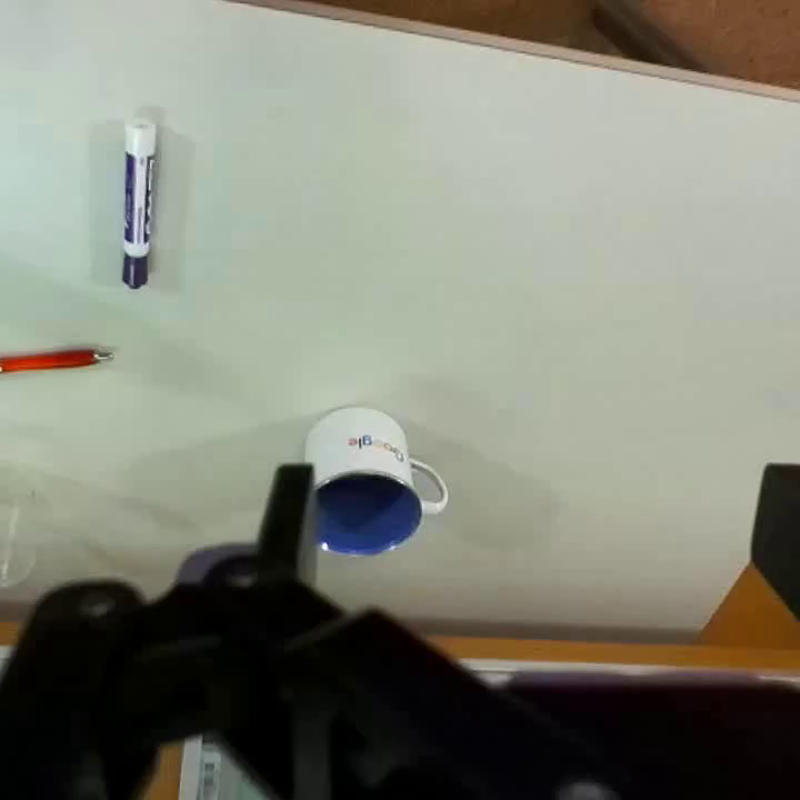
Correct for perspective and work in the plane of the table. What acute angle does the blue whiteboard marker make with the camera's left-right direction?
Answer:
76 deg
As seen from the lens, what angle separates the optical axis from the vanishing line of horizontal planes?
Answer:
50 deg
